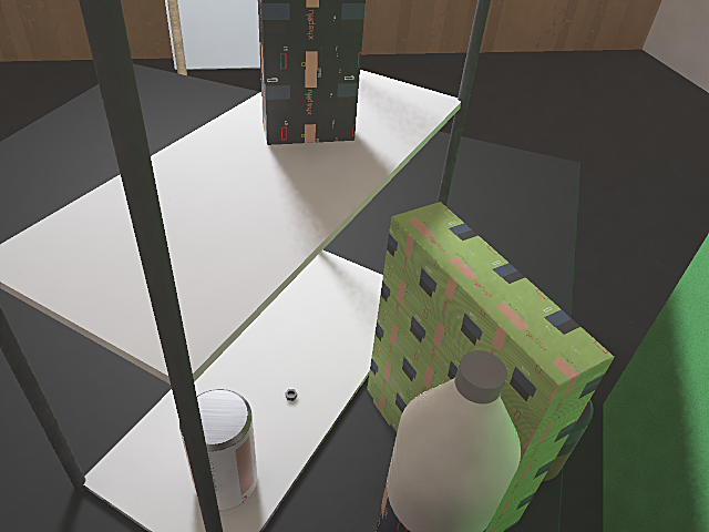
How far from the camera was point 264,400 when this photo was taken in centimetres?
68.2

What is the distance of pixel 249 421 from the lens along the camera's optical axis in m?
0.524

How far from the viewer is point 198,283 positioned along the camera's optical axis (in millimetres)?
391

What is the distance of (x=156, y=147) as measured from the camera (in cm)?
110.8

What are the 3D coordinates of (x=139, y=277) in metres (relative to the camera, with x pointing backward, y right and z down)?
(-0.391, -0.149, 0.008)

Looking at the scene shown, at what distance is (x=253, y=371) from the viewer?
713mm

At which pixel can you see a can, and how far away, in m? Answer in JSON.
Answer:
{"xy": [228, 446], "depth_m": 0.504}

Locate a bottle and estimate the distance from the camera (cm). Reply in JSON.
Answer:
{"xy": [452, 453], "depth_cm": 36.9}

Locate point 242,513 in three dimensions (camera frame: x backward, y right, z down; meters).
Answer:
(-0.579, -0.115, 0.253)

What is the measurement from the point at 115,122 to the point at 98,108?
1.137m

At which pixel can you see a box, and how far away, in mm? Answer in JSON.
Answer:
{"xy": [483, 310], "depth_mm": 444}

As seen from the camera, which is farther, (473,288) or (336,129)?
(336,129)

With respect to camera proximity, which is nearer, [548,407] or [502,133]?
[548,407]

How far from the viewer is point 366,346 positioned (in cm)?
75.7

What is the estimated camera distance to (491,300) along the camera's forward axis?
1.480 ft

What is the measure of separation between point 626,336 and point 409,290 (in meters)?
1.531

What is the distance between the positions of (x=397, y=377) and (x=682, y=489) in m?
0.714

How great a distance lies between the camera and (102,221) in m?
0.434

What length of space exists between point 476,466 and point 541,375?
84 millimetres

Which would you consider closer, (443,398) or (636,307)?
(443,398)
